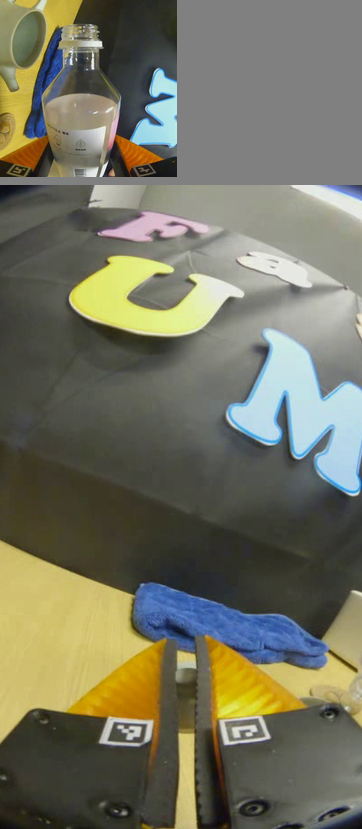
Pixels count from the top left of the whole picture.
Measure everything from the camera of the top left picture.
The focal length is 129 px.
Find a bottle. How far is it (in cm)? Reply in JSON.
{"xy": [80, 109], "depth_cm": 7.9}
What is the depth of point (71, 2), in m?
0.375
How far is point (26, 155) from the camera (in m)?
0.087
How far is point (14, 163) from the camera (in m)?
0.067
